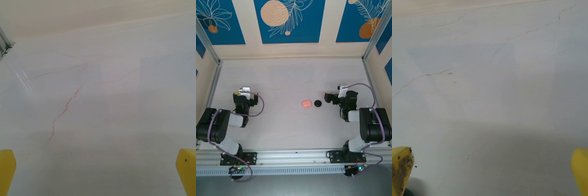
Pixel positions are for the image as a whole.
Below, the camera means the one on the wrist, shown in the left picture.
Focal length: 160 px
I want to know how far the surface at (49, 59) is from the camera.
332 millimetres.
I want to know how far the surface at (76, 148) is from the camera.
182 millimetres.
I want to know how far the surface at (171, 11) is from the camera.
387 millimetres.
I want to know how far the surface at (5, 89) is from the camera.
287 millimetres.
